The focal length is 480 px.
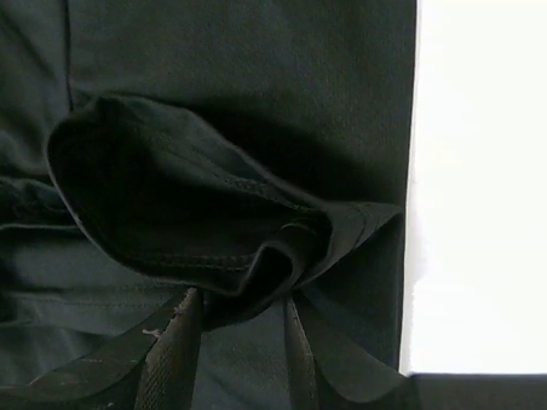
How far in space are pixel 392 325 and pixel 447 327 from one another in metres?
0.018

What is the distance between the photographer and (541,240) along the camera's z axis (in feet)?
0.442

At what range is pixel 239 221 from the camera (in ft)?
0.536

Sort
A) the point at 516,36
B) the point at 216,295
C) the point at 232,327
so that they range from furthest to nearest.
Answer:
1. the point at 232,327
2. the point at 216,295
3. the point at 516,36

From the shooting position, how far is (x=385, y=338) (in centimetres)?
15.4

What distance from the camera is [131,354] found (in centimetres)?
8.7

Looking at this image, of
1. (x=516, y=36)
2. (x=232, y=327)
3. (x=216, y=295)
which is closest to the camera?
(x=516, y=36)

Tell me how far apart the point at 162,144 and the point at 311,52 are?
0.062m

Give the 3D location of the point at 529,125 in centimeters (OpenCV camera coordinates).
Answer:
(6.9, -2.1, 13.0)

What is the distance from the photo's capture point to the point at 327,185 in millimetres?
155

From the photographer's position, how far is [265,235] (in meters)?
0.154

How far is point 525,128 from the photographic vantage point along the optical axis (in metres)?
0.131

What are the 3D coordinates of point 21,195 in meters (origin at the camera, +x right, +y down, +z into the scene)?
(-0.102, -0.004, 0.188)

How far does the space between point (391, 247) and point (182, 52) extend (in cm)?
9.4

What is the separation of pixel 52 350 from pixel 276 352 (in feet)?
0.410

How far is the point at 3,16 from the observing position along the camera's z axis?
197 millimetres

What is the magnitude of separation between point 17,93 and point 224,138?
3.85 inches

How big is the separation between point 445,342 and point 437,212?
4.4 cm

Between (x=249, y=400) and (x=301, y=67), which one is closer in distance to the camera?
(x=301, y=67)

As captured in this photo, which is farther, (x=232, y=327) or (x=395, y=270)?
(x=232, y=327)

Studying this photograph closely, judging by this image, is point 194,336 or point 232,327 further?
point 232,327

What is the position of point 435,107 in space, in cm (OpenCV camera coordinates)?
(4.7, -2.8, 14.1)

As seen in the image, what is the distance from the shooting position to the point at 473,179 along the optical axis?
0.140 metres
